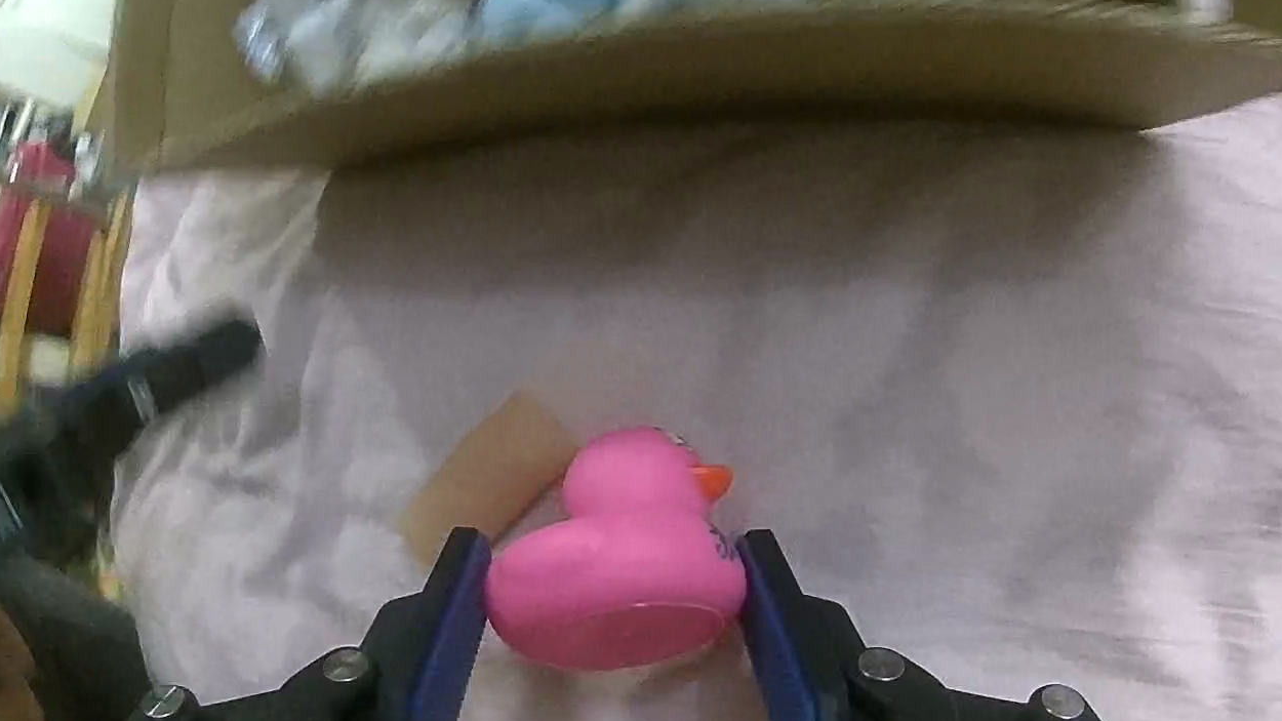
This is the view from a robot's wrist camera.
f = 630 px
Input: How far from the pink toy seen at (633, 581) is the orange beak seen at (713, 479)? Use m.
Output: Roughly 0.032m
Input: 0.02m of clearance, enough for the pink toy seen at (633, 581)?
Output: No
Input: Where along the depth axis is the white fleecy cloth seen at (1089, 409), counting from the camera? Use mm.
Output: Roughly 103mm
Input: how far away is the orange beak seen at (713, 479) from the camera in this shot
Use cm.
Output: Roughly 11.9cm
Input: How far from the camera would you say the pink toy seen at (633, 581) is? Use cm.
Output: Roughly 9.5cm
